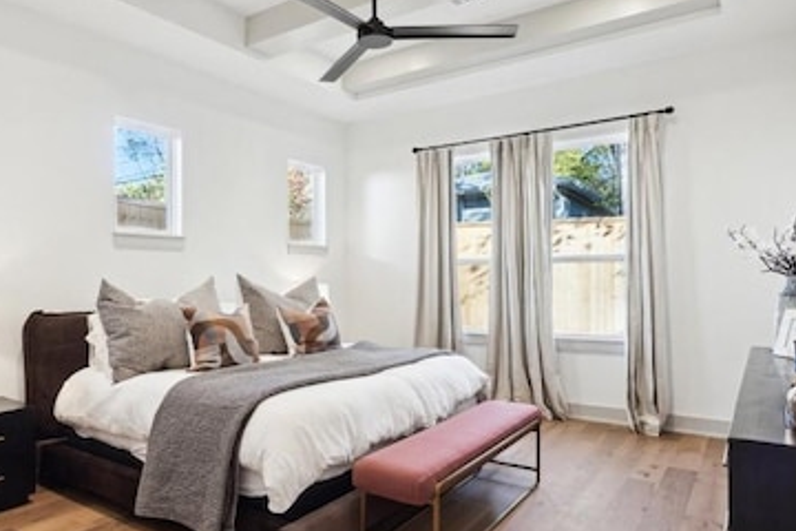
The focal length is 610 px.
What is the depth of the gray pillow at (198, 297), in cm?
412.1
